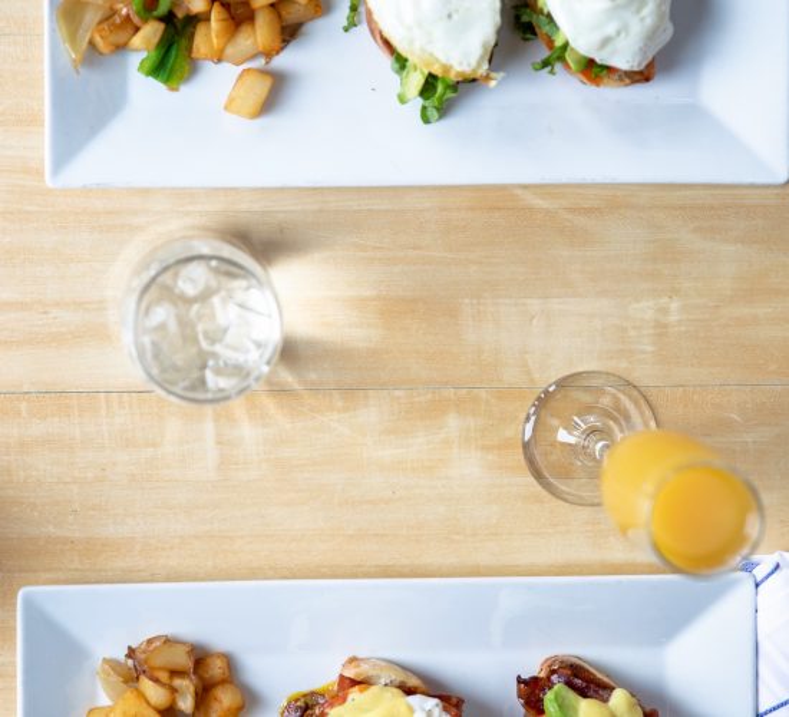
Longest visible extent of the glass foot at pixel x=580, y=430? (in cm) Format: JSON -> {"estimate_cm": 6.6}
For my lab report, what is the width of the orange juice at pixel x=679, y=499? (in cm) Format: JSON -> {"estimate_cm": 4.8}
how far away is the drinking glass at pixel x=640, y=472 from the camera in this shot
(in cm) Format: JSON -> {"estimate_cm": 77.0}
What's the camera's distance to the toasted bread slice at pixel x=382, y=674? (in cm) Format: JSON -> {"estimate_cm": 83.5}
